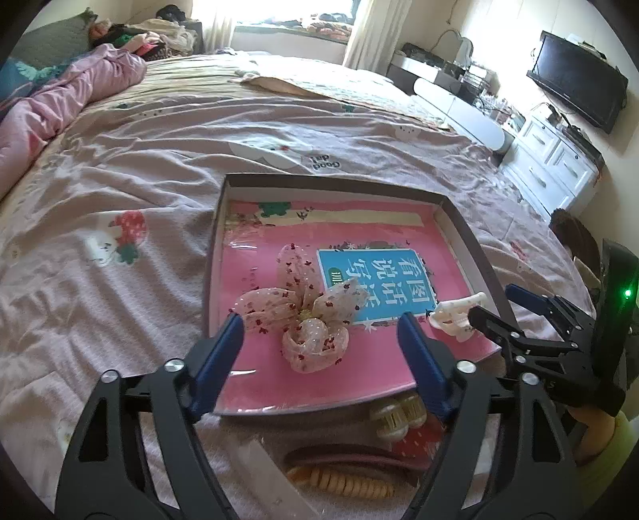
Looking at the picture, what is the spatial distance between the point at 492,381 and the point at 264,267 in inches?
7.84

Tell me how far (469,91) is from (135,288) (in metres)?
2.43

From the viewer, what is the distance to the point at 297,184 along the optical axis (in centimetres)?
27.2

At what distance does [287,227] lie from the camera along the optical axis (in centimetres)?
26.2

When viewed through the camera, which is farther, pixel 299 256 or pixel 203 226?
pixel 203 226

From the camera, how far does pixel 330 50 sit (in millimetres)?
1946

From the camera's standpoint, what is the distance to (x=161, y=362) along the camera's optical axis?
0.478ft

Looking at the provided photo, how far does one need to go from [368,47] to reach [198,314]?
2.81 m

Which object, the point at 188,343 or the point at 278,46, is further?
the point at 278,46

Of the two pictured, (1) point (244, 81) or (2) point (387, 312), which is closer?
(2) point (387, 312)

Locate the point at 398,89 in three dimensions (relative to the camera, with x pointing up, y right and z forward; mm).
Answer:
(958, 459, 1140)

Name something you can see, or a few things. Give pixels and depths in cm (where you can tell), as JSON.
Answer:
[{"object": "shallow box", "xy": [467, 240], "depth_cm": 28.7}, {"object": "pink sheer bow", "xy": [307, 312], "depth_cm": 18.0}, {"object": "white dresser", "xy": [555, 160]}]

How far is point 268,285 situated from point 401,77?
269.9 centimetres

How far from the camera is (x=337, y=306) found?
0.18 metres

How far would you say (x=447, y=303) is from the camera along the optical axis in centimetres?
21.2

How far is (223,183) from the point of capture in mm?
230

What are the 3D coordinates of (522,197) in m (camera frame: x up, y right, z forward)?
(0.176, 0.612, 0.538)

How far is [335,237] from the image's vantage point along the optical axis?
268mm
